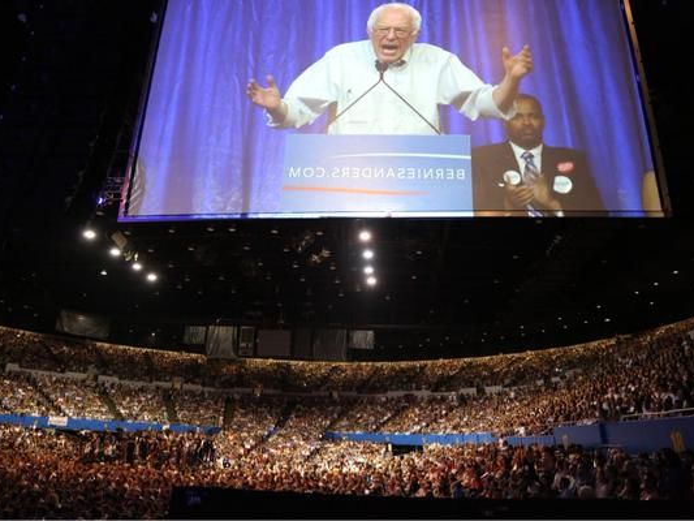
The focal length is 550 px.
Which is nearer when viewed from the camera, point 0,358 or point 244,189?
point 244,189

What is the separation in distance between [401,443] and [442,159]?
26666mm

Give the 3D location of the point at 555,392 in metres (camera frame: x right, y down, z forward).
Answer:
(11.25, 7.13, 29.34)

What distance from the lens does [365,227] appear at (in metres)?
14.2

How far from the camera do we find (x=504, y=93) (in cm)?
879

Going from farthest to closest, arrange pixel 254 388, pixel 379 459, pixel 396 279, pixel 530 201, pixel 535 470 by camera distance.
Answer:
pixel 254 388, pixel 379 459, pixel 396 279, pixel 535 470, pixel 530 201

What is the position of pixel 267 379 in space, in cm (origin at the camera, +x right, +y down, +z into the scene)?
(-622, 935, 4328)

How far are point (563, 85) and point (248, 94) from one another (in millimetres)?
5184

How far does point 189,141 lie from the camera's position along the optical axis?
359 inches

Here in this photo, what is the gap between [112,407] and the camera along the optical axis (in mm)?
36500

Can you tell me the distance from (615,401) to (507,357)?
69.7 ft

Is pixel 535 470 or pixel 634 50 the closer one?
pixel 634 50

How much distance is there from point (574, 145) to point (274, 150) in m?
4.73

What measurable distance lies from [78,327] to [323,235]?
76.0ft

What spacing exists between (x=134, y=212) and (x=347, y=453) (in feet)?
84.8

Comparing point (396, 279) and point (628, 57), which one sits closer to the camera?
point (628, 57)

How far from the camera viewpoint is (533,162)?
8.42 m

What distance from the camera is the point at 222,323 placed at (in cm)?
3243

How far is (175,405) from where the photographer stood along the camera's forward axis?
38752 millimetres

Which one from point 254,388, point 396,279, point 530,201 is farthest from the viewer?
point 254,388

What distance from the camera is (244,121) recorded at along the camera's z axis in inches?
360

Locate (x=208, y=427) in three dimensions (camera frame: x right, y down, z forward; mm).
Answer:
(-8784, 10664, 35255)

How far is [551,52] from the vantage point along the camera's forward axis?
8.99 meters
